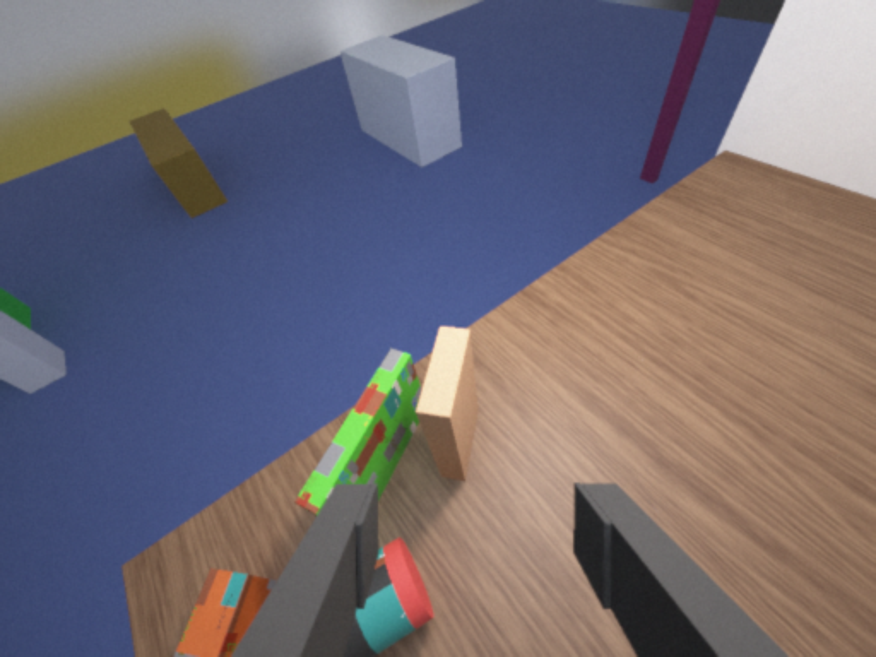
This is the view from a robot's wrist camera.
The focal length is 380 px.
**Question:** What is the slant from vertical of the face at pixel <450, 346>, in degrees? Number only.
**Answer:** 90

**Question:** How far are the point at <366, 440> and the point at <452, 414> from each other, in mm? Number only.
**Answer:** 97

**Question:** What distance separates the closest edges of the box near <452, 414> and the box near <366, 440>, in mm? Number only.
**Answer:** 35

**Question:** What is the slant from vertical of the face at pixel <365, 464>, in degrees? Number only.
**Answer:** 0

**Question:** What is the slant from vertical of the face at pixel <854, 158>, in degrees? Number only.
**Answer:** 0

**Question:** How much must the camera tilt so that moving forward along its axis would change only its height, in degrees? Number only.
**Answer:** 39

